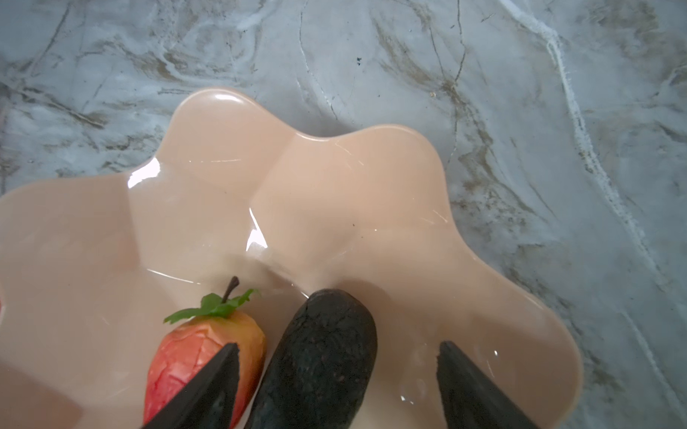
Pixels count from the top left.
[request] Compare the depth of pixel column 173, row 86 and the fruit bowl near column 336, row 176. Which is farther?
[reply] pixel column 173, row 86
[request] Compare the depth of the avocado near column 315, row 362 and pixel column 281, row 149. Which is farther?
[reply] pixel column 281, row 149
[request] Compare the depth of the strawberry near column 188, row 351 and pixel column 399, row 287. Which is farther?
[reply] pixel column 399, row 287
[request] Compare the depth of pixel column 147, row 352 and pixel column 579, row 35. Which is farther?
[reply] pixel column 579, row 35
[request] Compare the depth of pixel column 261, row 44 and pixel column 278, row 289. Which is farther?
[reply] pixel column 261, row 44
